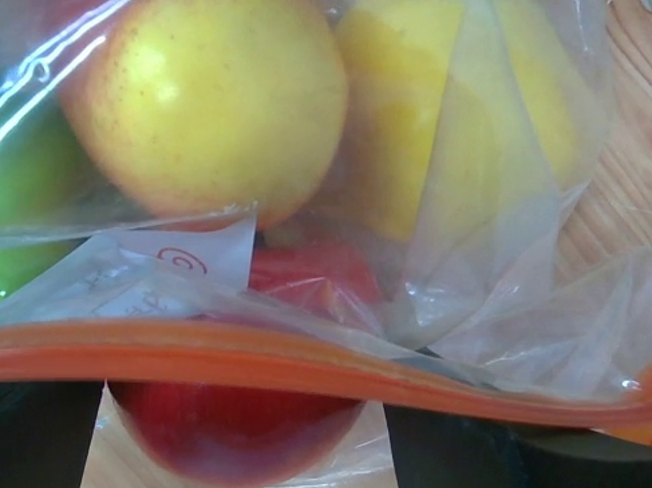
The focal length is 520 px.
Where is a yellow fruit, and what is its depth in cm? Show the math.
Location: (208, 104)
Edge pixels: (116, 23), (325, 172)
Size in pixels = sqrt((325 - 116)^2 + (172 - 23)^2) = 257 px
Real size ≈ 6.3 cm
Distance = focal length * real size / size in pixels = 520 * 6.3 / 257 = 12.7 cm
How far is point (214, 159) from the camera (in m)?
0.126
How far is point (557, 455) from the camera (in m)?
0.062
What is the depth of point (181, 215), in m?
0.133
